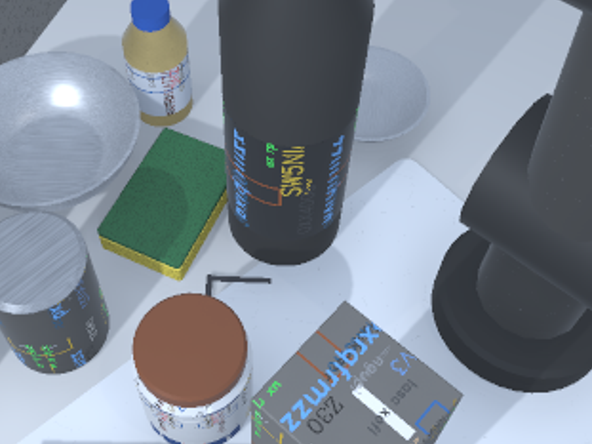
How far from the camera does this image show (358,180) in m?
0.688

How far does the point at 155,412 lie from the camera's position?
1.698 ft

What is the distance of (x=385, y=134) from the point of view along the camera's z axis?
703 mm

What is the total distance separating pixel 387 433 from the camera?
0.381 m

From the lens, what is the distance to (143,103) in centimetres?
68.5

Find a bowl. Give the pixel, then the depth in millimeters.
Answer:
(44, 130), 695 millimeters

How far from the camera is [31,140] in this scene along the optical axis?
27.15 inches

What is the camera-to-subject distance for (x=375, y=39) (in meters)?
0.769

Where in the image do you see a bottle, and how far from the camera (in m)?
(292,75), 0.452 m

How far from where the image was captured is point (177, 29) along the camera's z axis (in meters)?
0.642
